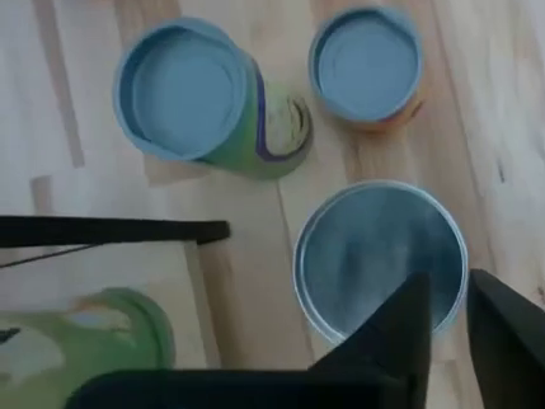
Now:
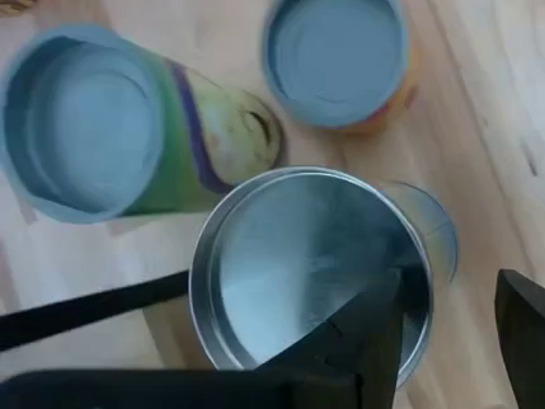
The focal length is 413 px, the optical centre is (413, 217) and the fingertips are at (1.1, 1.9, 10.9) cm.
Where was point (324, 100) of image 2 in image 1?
[350, 102]
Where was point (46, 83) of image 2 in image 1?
[153, 55]
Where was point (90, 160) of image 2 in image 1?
[176, 116]
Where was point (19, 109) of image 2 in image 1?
[131, 69]
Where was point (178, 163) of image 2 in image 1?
[246, 132]
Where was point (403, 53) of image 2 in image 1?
[417, 77]
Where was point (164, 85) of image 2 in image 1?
[249, 73]
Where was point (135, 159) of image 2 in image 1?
[213, 122]
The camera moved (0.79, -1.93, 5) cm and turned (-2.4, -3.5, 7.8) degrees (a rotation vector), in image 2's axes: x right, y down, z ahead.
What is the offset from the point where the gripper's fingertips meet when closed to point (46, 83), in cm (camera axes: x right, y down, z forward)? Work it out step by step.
Same point in image 1: (153, 55)
Lens distortion: small
Corrected for the turn = (153, 55) rotated by (2.4, 3.5, -7.8) degrees = (163, 76)
Parallax in x = 163 − 46 = 117 px
Pixels from centre = 163 − 413 = -250 px
Depth = (focal length × move right − pixels from centre × move ahead) ÷ parallax = (413 × 0.79 − (-250) × 5) ÷ 117 = (326.27 − (-1250)) ÷ 117 = 1576.27 ÷ 117 = 13.5 cm
Right of the camera ≈ -12.2 cm
Down from the camera ≈ -4.5 cm
From the fingertips = (right, down, depth) − fingertips = (-12.2, -4.5, 13.5) − (1.1, 1.9, 10.9) = (-13.3, -6.4, 2.6) cm
Between the fingers? no
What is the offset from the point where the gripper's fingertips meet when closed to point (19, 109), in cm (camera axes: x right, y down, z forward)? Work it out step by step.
Same point in image 1: (131, 69)
Lens distortion: small
Corrected for the turn = (131, 69) rotated by (2.4, 3.5, -7.8) degrees = (145, 93)
Parallax in x = 145 − 19 = 126 px
Pixels from centre = 145 − 413 = -268 px
Depth = (focal length × move right − pixels from centre × move ahead) ÷ parallax = (413 × 0.79 − (-268) × 5) ÷ 126 = (326.27 − (-1340)) ÷ 126 = 1666.27 ÷ 126 = 13.2 cm
Right of the camera ≈ -12.8 cm
Down from the camera ≈ -3.5 cm
From the fingertips = (right, down, depth) − fingertips = (-12.8, -3.5, 13.2) − (1.1, 1.9, 10.9) = (-13.9, -5.4, 2.3) cm
Between the fingers? no
